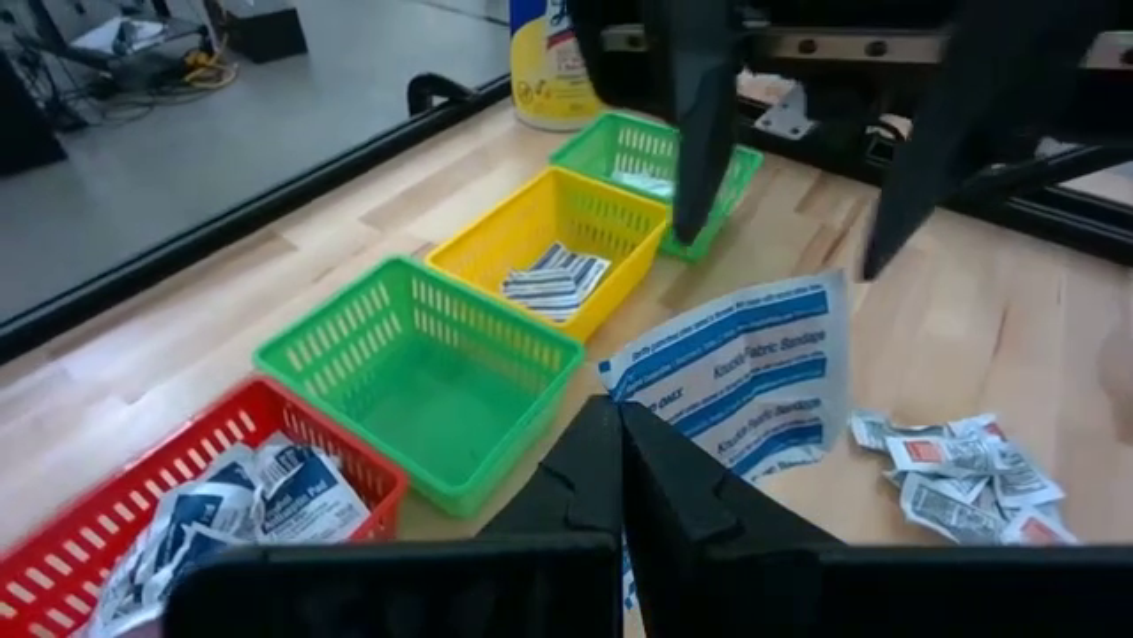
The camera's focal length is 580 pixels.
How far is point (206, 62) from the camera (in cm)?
268.0
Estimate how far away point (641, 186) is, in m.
0.534
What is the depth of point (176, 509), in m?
0.247
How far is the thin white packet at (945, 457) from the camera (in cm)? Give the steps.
Actual span ≈ 5.6 cm
Endpoints: (893, 457), (994, 457)
Span in pixels = 994 − 893 = 101 px
Depth = focal length × actual span / span in pixels = 580 × 5.6 / 101 = 32.2 cm
